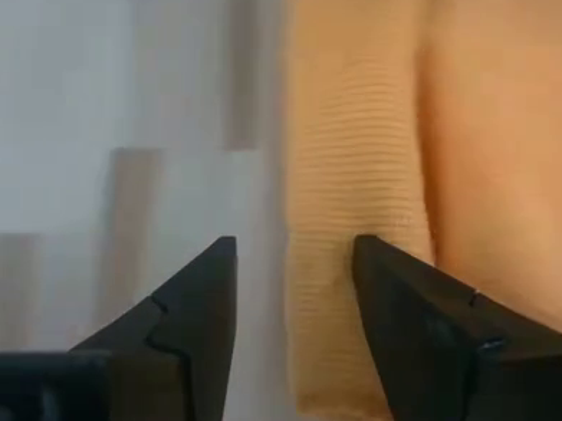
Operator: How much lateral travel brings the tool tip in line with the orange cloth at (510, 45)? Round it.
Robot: Something like 7 cm right.
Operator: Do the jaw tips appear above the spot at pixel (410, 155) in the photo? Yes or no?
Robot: No.
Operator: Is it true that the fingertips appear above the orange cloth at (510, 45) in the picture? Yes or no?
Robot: No.
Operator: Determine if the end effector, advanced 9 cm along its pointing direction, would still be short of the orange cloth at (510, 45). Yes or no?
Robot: No.
